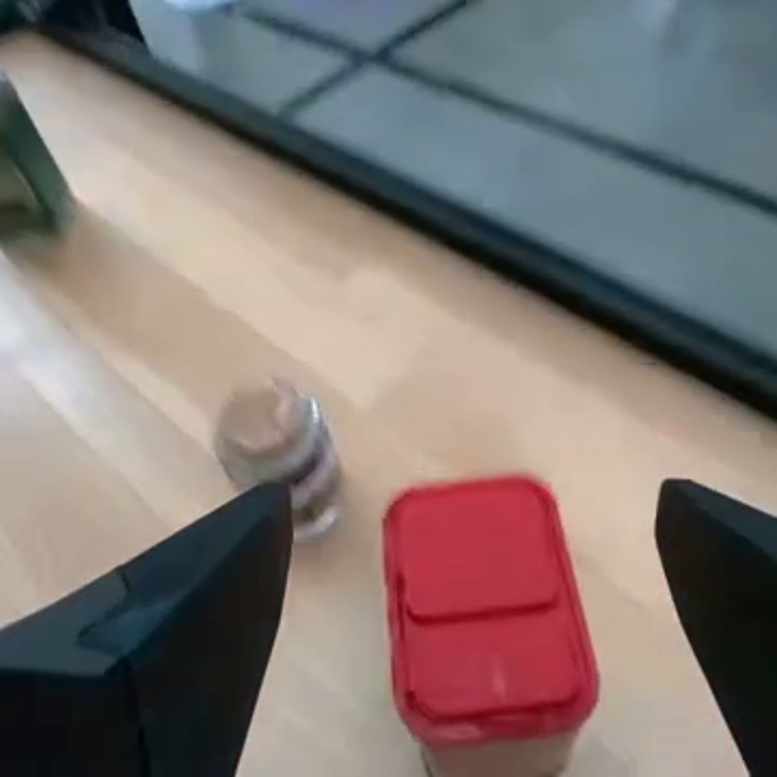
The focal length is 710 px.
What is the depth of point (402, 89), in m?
1.943
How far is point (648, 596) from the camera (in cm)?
25.5
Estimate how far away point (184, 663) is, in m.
0.069
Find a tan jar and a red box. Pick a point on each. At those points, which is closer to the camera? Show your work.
Tan jar: pixel (279, 445), depth ≈ 23.7 cm
Red box: pixel (484, 601), depth ≈ 16.5 cm
Comparison: 16.5 < 23.7
Answer: red box
